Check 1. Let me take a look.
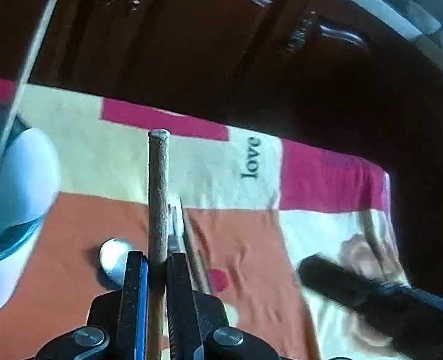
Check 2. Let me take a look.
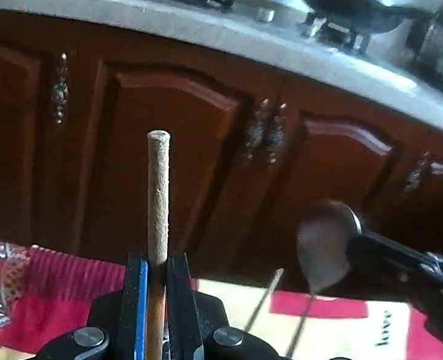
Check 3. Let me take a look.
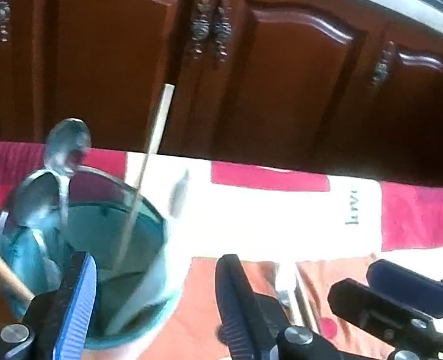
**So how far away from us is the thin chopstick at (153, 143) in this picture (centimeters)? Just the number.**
24.4

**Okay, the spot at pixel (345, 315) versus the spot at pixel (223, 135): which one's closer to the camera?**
spot at pixel (345, 315)

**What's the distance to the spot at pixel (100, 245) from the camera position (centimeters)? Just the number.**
26.4

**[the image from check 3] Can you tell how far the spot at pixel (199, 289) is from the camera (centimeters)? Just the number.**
36.5

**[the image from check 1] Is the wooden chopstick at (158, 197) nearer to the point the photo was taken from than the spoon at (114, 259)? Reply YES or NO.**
YES

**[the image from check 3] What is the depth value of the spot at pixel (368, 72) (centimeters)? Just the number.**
82.4

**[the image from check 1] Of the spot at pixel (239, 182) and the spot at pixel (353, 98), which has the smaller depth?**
spot at pixel (239, 182)

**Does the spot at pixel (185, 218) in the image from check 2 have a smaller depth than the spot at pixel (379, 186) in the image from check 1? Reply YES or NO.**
NO

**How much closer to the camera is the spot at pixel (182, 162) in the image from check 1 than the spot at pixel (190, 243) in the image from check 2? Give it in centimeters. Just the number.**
48.6

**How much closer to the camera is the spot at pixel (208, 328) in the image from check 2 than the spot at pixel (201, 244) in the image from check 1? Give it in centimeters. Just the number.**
30.7

